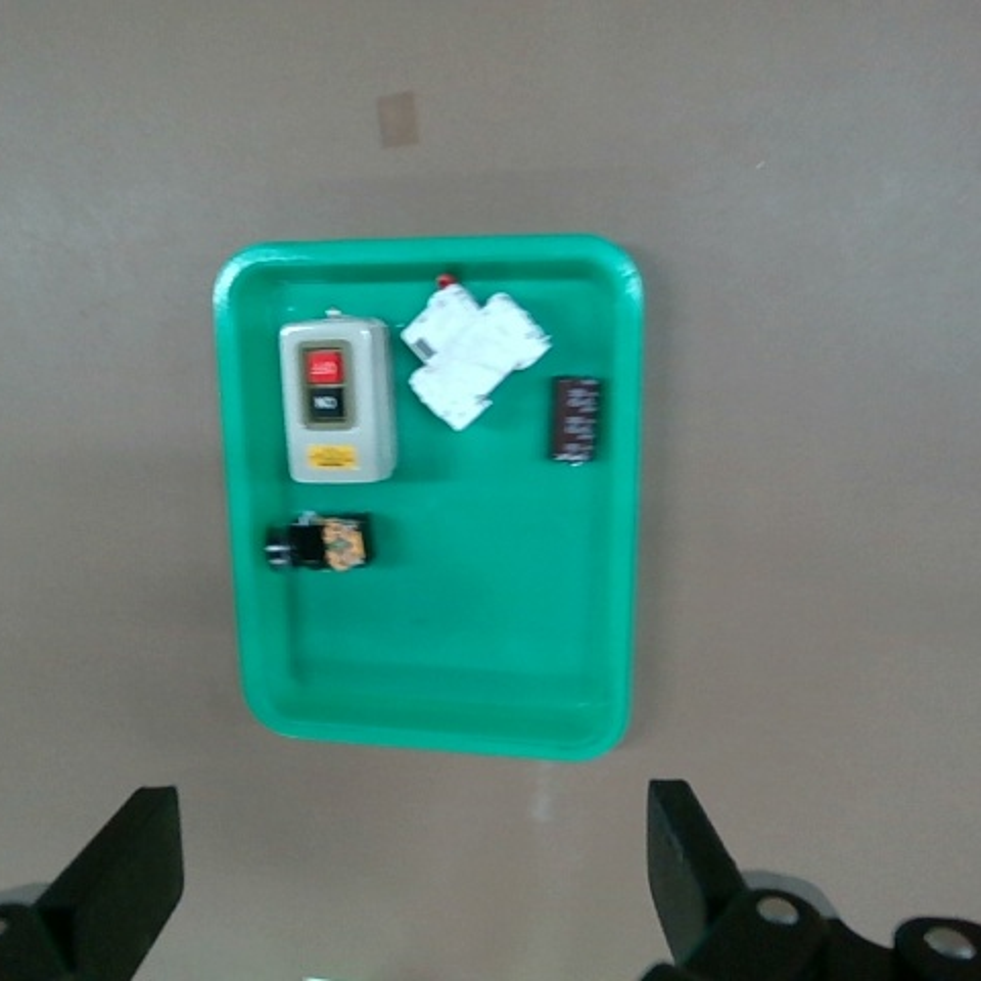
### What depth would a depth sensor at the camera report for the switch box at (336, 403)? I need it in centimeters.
It's roughly 46.8cm from the lens.

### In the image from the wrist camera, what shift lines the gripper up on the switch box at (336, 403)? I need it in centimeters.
6.8cm left and 9.2cm up, roughly.

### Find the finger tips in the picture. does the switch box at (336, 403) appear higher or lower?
In the picture, the switch box at (336, 403) appears higher than the finger tips.

